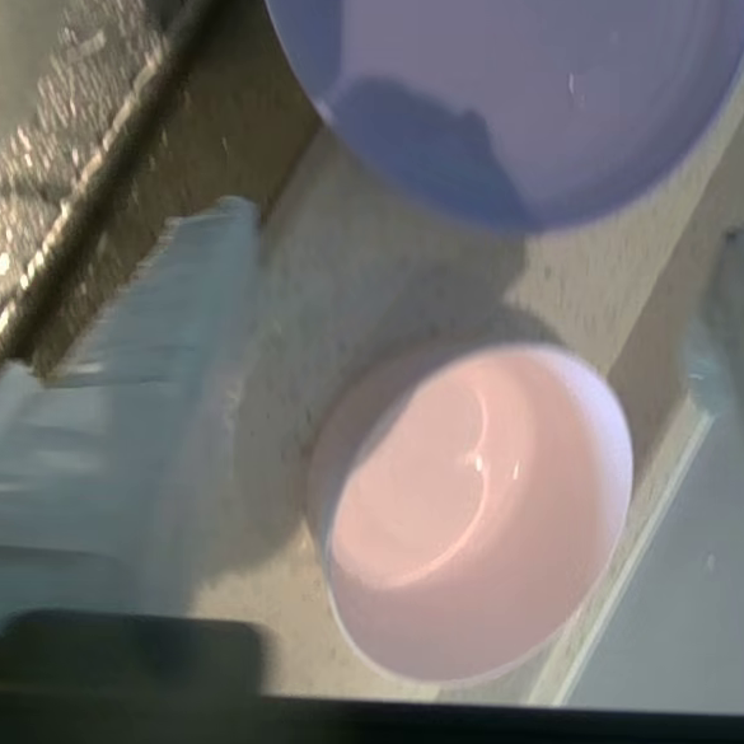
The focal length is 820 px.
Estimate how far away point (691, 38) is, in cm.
31.4
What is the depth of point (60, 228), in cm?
43.8
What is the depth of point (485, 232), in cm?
30.6
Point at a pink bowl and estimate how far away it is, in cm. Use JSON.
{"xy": [472, 510], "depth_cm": 32.8}
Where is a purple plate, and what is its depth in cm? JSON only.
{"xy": [519, 6], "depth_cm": 28.5}
